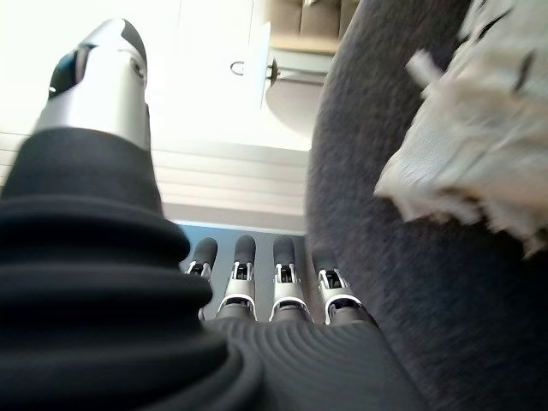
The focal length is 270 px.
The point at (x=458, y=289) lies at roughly 33.0 cm from the camera.
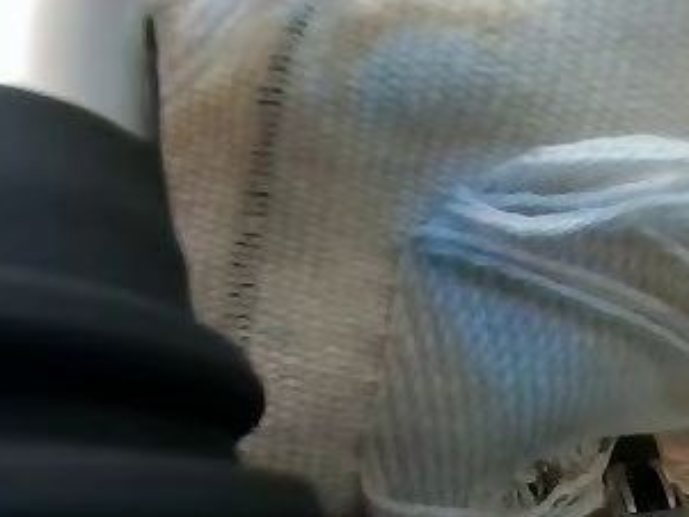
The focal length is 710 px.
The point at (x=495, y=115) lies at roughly 9.0 cm from the camera.
